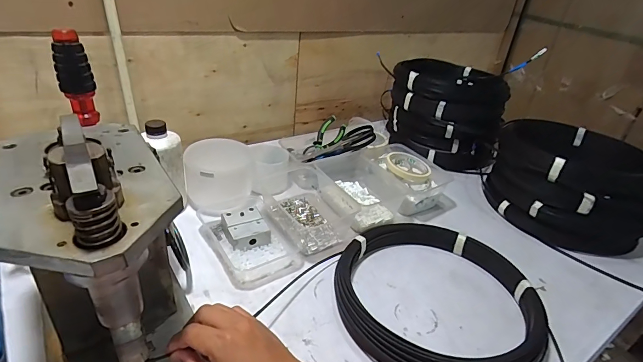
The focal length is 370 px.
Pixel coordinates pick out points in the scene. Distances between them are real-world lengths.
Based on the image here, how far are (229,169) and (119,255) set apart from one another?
428 mm

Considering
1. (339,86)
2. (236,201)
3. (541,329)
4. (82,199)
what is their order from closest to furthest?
(82,199) → (541,329) → (236,201) → (339,86)

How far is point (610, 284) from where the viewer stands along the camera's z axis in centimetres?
58.5

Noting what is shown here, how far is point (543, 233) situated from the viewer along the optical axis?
0.669 meters

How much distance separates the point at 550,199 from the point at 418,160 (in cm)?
24.8

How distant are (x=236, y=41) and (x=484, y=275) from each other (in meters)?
0.752

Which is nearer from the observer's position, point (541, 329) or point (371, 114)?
point (541, 329)

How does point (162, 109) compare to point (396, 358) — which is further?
point (162, 109)

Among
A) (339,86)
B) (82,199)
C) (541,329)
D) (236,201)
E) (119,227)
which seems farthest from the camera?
(339,86)

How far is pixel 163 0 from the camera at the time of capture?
76.6 cm

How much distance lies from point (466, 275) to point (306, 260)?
25.8 cm

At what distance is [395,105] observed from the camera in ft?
3.037

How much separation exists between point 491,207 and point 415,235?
0.216m

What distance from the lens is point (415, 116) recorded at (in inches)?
34.29

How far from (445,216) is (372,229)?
17.0 cm

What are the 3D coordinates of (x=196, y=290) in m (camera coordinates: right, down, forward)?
(-0.176, 0.155, 0.516)

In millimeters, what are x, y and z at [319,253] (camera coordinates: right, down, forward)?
(-3, 121, 607)

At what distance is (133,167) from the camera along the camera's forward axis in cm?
36.1

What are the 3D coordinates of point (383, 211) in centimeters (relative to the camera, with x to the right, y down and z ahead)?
(11.9, 5.8, 69.7)

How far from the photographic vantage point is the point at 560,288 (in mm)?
571

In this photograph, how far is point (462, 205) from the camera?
764 millimetres

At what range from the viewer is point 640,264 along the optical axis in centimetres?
63.6

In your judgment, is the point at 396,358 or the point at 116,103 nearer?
the point at 396,358
